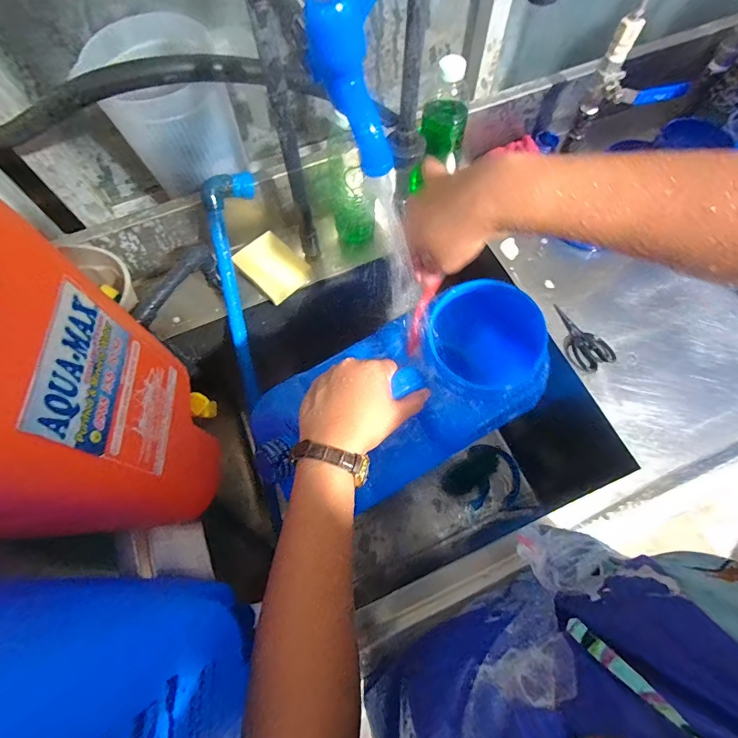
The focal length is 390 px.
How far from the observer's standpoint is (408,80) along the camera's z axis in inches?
17.03

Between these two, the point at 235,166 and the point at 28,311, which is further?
the point at 235,166

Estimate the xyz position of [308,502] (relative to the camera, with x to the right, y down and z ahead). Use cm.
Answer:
(-4.6, 10.0, 29.8)

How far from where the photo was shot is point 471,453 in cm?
83.4

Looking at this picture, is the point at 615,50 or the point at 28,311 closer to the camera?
the point at 28,311

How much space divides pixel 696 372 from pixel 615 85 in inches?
15.91

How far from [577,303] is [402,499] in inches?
19.50

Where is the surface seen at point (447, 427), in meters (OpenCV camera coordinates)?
(0.082, 0.061, 0.414)

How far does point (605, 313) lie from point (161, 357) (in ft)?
1.893

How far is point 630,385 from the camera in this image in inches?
20.88

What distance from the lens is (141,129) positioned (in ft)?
1.482

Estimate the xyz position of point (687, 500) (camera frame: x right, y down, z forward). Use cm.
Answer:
(93.3, 38.5, 115.7)

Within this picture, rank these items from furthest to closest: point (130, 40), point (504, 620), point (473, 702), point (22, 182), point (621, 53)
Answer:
point (22, 182) > point (621, 53) > point (130, 40) > point (504, 620) > point (473, 702)

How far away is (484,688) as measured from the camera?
0.222 metres

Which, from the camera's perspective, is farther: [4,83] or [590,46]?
[590,46]

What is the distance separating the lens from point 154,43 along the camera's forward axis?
463mm

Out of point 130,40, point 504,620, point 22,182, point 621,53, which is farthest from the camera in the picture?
point 22,182

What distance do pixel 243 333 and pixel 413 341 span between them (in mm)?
293

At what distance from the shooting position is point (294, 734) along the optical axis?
0.770 feet

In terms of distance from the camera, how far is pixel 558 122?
665 mm

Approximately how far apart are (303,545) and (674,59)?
3.008ft

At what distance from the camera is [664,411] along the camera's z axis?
51.5 centimetres

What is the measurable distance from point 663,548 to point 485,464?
0.778 metres
